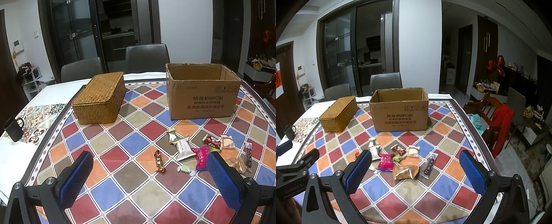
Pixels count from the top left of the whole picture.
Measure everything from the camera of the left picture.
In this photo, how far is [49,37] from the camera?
1.431 m

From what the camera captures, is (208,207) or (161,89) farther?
(161,89)

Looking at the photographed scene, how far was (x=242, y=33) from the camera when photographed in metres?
1.834

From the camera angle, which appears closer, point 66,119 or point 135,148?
point 135,148

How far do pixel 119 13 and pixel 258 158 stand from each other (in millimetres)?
3932

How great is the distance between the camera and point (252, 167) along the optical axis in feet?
0.832

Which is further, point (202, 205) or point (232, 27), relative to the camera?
point (232, 27)

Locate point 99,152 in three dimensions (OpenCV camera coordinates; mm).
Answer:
(-118, 122, 388)

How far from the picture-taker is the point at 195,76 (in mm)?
488

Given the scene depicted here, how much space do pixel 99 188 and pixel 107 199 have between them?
0.123 feet

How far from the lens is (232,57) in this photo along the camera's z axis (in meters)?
2.466

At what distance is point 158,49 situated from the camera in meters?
1.105

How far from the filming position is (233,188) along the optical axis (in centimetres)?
5.7

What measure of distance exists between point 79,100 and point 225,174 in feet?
1.604

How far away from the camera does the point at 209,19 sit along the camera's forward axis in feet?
3.576

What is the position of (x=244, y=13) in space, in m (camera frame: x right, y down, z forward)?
(1.969, -1.904, 1.476)

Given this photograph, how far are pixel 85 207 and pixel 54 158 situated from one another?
209mm
